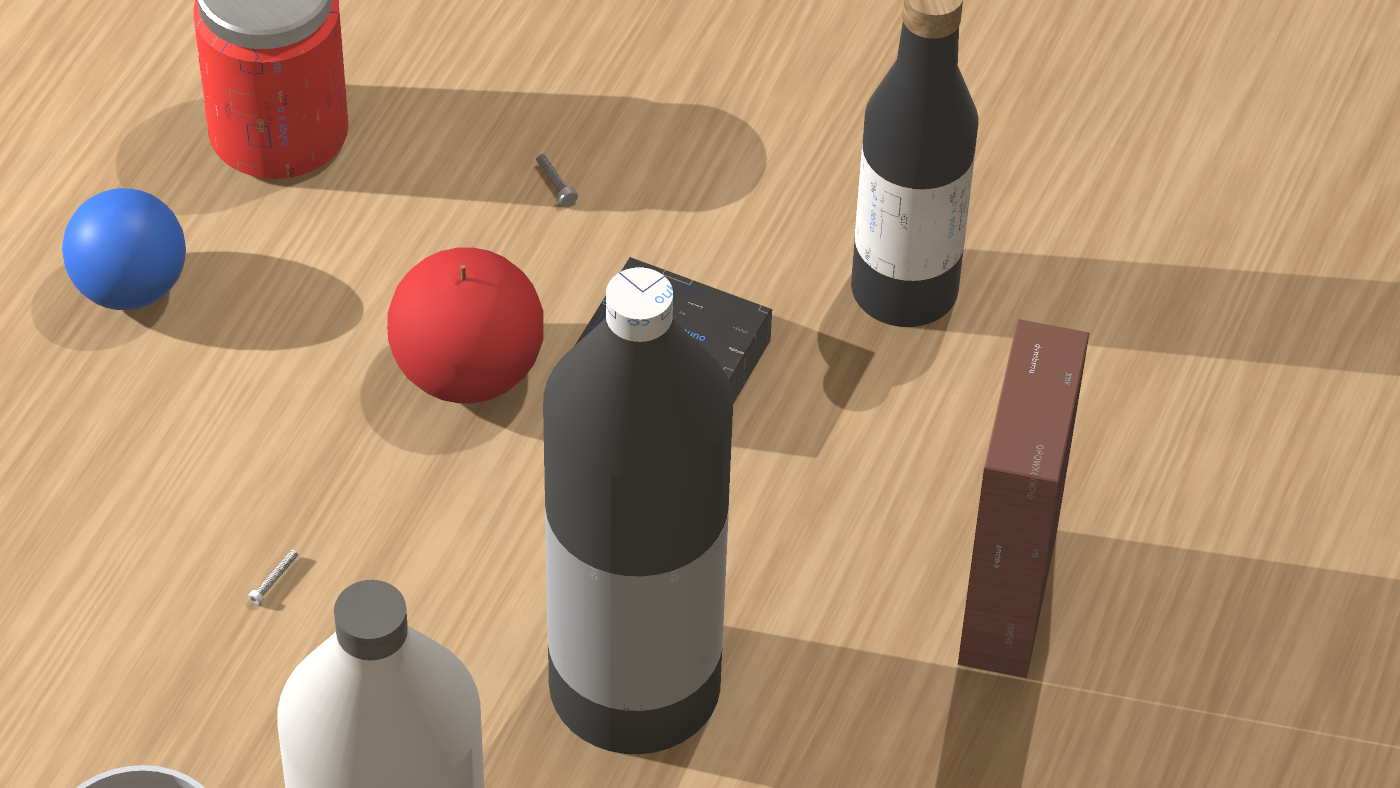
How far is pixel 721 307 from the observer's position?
6.621 feet

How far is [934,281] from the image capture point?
2.022m

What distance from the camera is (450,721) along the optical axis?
158.8cm

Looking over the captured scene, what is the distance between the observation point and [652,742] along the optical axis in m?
1.867

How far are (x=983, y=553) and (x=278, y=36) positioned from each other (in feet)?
1.616

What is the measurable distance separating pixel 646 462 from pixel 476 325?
28.9cm

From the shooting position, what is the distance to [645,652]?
1.802 meters

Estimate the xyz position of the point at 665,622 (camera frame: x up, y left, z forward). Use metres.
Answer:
(-0.110, 0.017, 1.786)

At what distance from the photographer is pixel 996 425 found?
1793mm

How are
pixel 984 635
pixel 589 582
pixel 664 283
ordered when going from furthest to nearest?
pixel 984 635 → pixel 589 582 → pixel 664 283

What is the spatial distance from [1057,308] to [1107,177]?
103mm

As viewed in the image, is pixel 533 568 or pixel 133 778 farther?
pixel 533 568

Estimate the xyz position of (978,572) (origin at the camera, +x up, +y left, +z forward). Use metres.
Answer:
(-0.089, -0.138, 1.844)

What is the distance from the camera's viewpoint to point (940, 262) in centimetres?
201.1

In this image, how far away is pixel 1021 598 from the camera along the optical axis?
185.3 centimetres

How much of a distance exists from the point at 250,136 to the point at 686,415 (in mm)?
482

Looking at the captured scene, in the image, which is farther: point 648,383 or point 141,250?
point 141,250

